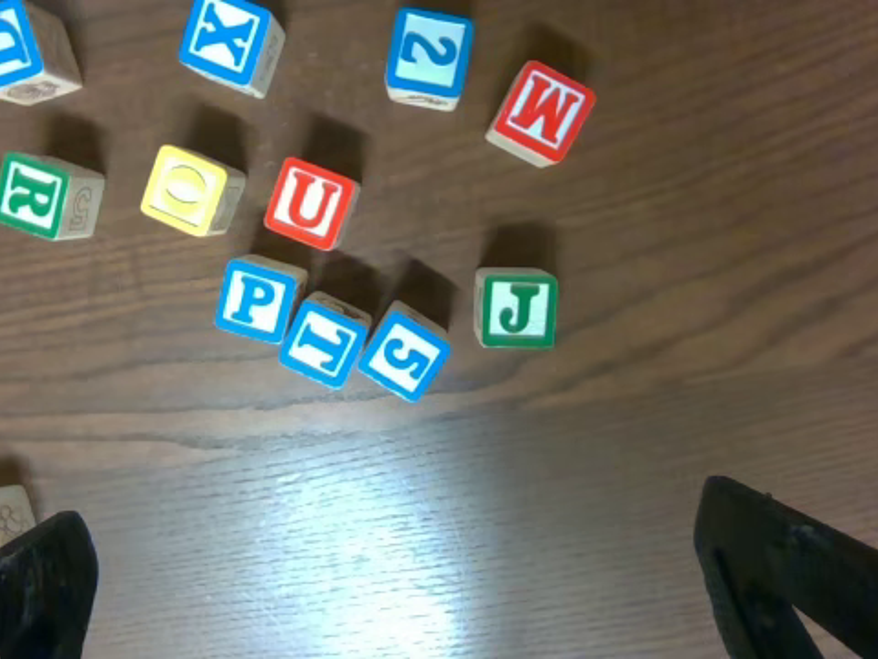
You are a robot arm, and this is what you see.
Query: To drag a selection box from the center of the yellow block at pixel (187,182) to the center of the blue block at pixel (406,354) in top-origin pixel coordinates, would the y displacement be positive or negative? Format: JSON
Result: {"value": "positive"}
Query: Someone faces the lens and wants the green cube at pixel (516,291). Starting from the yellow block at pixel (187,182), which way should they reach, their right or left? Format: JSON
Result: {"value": "left"}
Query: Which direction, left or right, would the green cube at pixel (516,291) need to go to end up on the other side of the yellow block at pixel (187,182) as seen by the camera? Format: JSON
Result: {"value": "left"}
